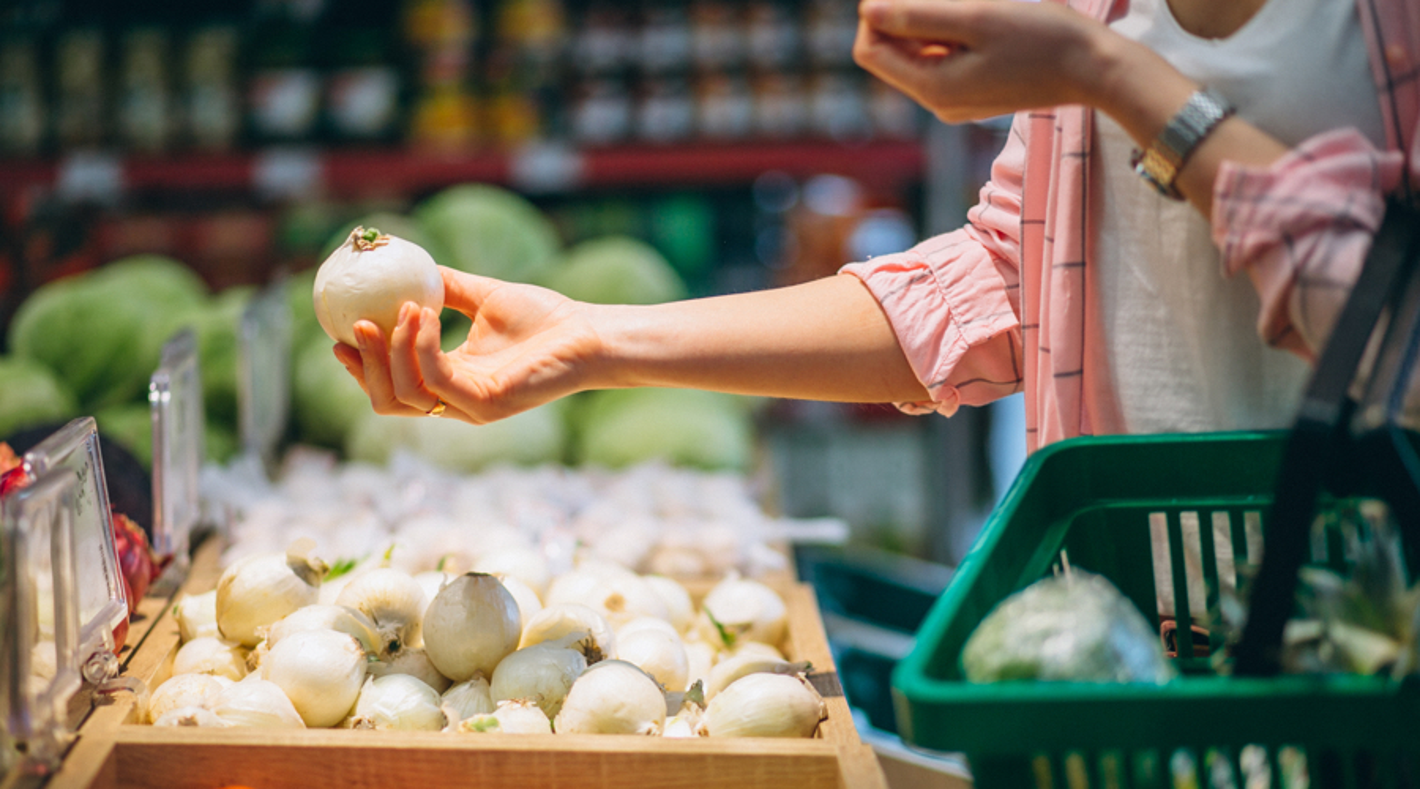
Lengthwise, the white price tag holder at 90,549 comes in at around 15.8 cm.
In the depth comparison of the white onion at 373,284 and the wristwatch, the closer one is the wristwatch.
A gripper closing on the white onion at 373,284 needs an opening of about 7.4 cm.
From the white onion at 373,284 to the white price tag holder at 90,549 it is 22.8 cm.
